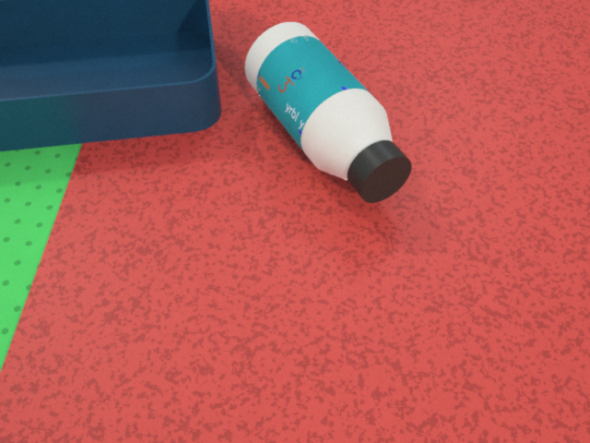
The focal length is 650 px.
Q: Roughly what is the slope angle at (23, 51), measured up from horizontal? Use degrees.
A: 0
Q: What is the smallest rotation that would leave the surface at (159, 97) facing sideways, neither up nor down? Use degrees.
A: 0
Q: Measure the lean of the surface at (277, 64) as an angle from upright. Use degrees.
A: 51
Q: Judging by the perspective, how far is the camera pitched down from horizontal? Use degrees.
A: 51
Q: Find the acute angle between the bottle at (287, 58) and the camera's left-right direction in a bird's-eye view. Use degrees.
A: 61
